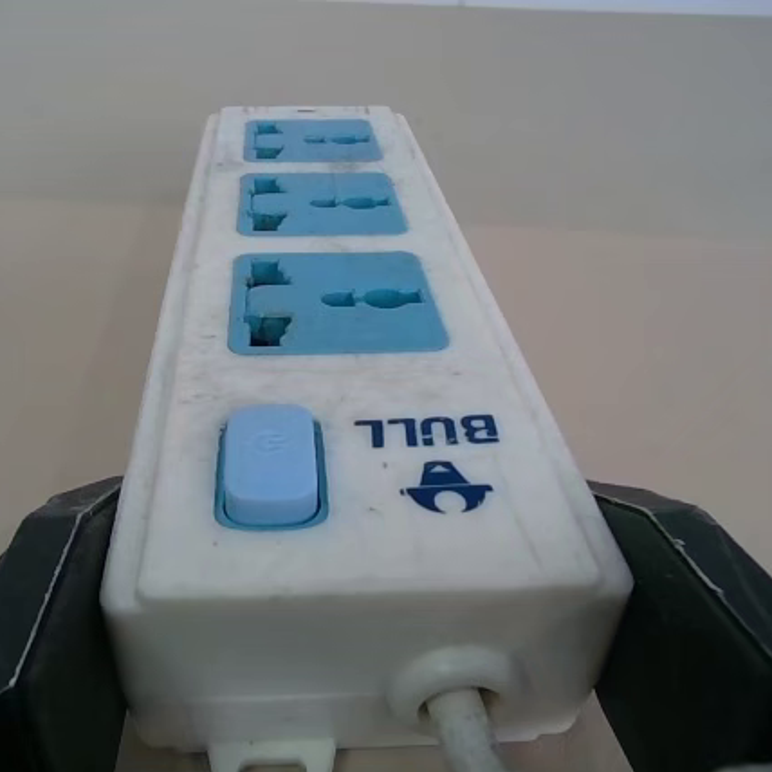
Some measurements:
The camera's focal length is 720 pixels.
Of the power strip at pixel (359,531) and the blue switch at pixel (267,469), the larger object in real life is the power strip.
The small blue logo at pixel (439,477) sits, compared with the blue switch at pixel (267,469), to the right in the photo.
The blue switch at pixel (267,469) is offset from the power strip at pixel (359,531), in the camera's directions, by 1.0 centimetres left, 0.6 centimetres up and 0.3 centimetres forward.
